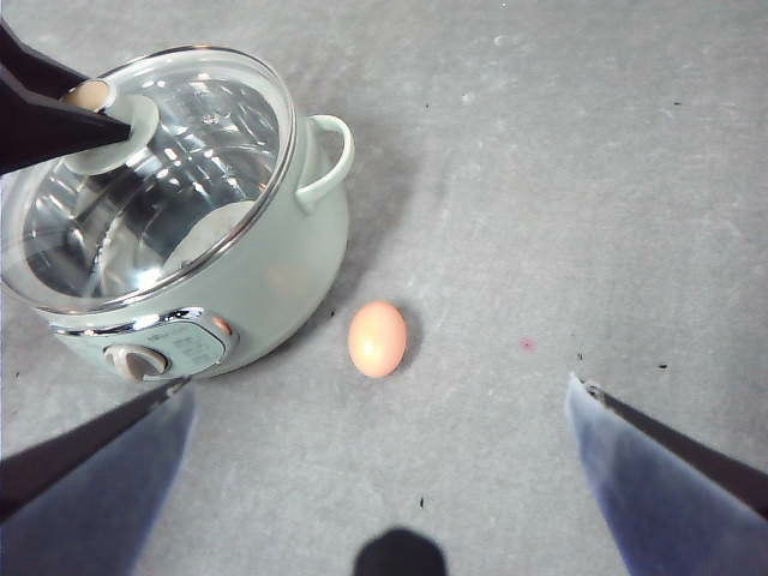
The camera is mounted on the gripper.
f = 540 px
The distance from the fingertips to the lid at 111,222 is 40 cm.
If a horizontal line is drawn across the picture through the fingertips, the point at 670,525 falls below it.
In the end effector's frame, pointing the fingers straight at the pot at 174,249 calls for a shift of 20 cm left and 7 cm down.
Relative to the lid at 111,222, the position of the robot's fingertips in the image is lower.
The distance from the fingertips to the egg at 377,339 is 25 cm.
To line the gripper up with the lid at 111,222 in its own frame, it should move 23 cm left and 4 cm down.
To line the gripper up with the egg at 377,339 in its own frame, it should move 1 cm left and 10 cm down.
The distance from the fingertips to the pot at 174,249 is 41 cm.
